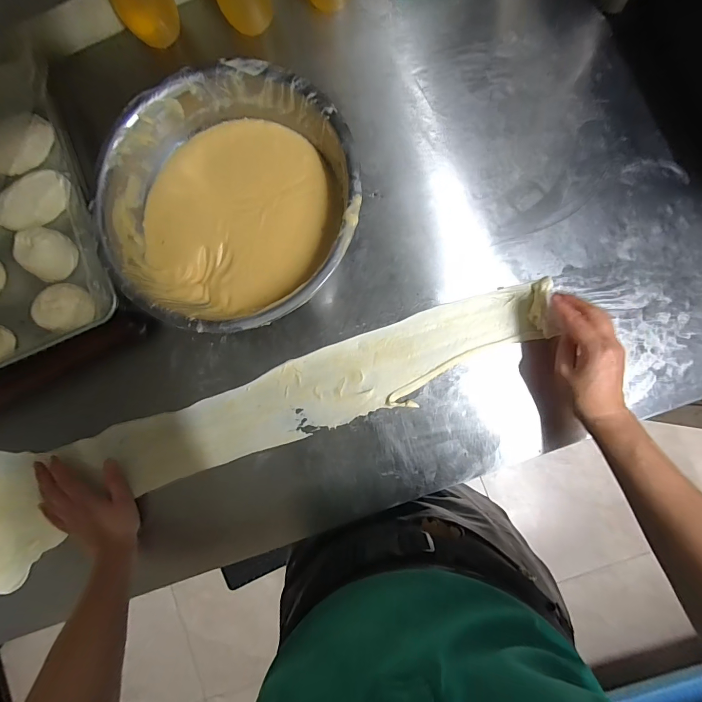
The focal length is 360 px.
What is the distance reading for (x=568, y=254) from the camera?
18.56 inches

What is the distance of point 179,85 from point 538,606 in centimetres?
71.4

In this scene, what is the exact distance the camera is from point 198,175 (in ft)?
1.60

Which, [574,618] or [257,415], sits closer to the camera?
[257,415]

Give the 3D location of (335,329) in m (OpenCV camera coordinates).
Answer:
(-0.022, -0.029, 0.494)

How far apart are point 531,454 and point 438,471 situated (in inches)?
38.91

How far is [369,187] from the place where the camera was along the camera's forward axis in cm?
49.8

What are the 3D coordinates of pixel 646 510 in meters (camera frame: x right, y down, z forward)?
(0.286, 0.154, 0.347)

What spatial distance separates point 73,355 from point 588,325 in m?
0.67

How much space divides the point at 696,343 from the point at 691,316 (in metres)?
0.04

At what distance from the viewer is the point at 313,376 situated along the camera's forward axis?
1.609 ft

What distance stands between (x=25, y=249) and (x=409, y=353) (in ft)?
1.76

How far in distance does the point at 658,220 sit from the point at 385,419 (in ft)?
1.45

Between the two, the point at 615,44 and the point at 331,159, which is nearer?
the point at 331,159

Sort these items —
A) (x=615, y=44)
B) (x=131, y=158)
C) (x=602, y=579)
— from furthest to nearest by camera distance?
(x=602, y=579), (x=615, y=44), (x=131, y=158)

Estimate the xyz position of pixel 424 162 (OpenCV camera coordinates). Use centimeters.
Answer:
(10.3, -26.5, 50.3)

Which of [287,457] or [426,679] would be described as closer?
[426,679]

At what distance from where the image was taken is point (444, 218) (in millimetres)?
494

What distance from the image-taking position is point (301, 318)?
0.50m

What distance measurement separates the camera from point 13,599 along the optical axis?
52.7cm

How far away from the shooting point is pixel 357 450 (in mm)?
480

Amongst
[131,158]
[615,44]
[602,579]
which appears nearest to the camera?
[131,158]

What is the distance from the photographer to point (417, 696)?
0.602 ft
